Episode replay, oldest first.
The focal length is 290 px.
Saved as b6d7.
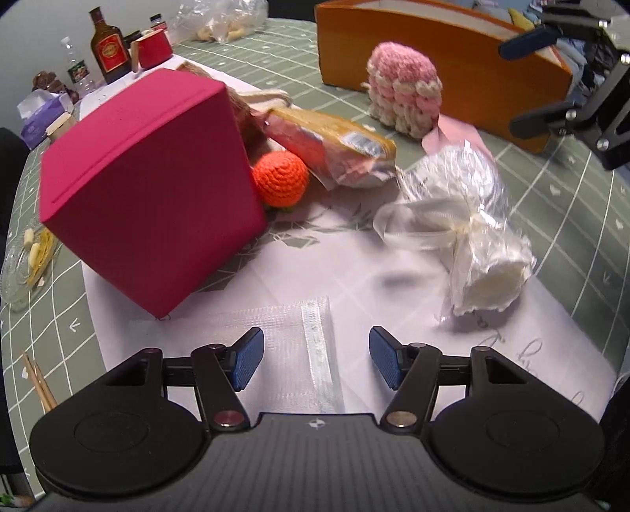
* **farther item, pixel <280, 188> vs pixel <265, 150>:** pixel <265, 150>
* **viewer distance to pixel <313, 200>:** 23.6 cm
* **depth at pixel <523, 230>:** 20.4 cm
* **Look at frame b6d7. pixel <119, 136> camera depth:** 11.5 cm
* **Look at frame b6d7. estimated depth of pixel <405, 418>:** 6.0 cm
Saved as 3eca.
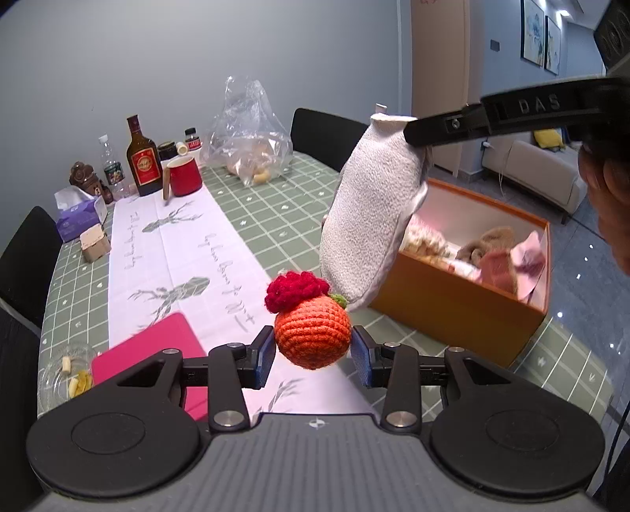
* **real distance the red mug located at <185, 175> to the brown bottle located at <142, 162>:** 17.7 cm
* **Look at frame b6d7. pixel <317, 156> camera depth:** 19.9 cm
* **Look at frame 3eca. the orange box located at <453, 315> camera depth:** 31.9 cm
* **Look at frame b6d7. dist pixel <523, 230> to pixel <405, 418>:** 22.1 cm
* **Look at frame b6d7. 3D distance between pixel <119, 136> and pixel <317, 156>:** 13.2 cm
